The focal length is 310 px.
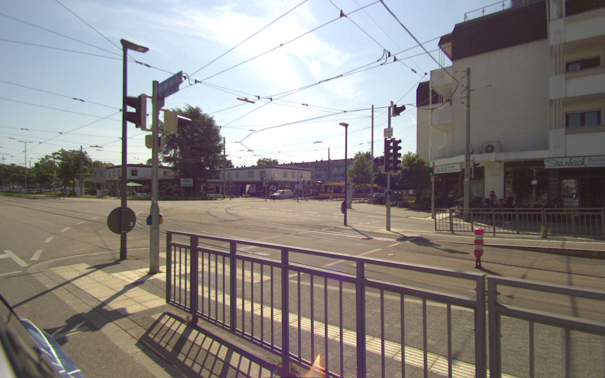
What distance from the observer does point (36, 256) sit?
24.1ft

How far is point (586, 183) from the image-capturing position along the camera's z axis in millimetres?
20136

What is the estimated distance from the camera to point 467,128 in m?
17.6

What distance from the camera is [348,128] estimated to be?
14.8m

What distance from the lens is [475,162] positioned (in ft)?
59.9

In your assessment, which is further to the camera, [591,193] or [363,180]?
[363,180]

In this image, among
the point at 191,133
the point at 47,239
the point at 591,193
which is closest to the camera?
the point at 47,239

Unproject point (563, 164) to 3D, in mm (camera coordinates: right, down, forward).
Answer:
(13548, -1152, 16000)

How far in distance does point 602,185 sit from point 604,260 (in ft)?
49.4

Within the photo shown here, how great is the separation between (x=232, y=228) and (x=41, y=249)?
255 inches

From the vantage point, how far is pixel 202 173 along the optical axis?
2533 inches

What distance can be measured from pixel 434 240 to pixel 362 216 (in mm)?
11263

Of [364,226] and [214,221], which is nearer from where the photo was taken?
[364,226]

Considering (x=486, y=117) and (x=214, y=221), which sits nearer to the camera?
(x=214, y=221)

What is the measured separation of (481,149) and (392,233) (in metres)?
11.8

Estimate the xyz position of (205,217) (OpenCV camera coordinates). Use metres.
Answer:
(-5.46, 1.72, 18.69)

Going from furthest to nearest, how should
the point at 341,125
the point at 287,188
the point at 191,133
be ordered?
the point at 287,188
the point at 191,133
the point at 341,125

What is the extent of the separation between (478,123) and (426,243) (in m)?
13.7

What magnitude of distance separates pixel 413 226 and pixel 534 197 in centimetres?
1003

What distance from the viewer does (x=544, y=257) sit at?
8.02 meters

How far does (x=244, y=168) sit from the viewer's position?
250 ft

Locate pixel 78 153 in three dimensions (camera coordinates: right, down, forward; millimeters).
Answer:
(-50902, -7775, 72962)

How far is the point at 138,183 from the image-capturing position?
230 feet
